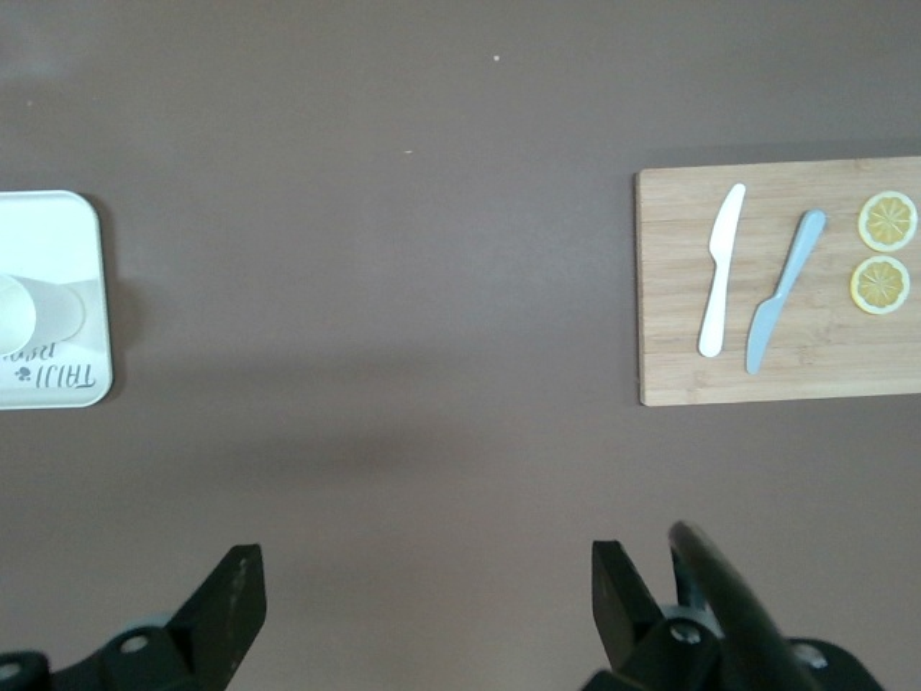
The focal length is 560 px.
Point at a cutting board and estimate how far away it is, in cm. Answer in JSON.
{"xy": [829, 349], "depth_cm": 56.3}
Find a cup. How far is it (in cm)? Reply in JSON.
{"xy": [39, 313], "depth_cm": 50.0}
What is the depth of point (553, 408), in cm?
58.2
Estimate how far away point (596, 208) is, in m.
0.564
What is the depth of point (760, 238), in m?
0.552
